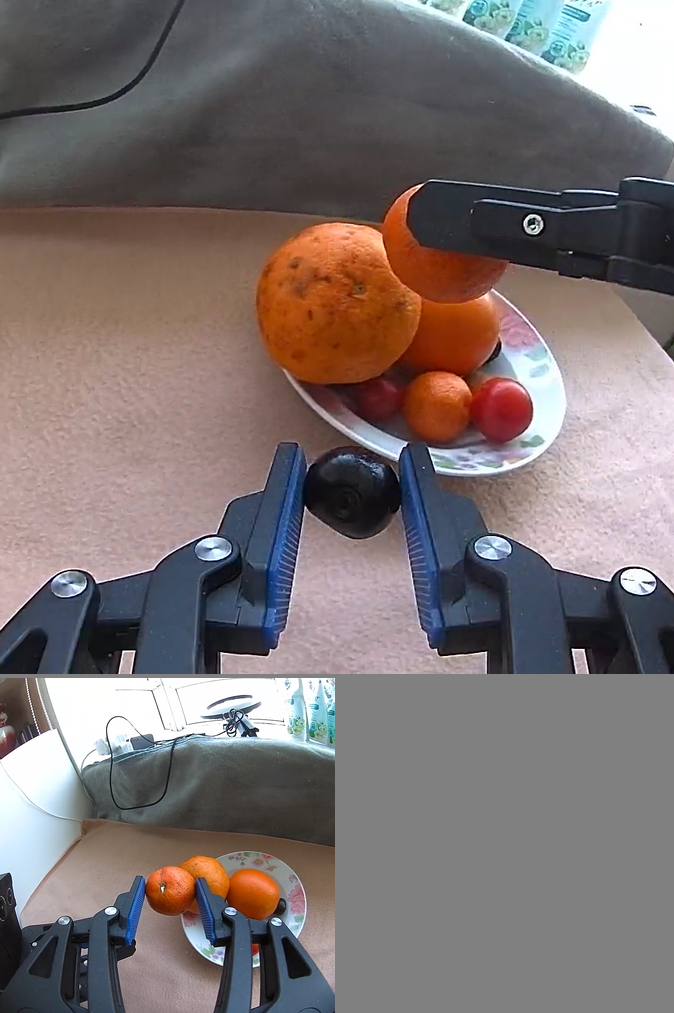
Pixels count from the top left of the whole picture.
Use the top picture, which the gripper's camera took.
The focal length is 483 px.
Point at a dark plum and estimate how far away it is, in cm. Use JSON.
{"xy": [353, 500], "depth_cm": 11.0}
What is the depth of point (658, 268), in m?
0.067
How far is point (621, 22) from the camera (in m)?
1.037
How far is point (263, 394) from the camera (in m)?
0.239
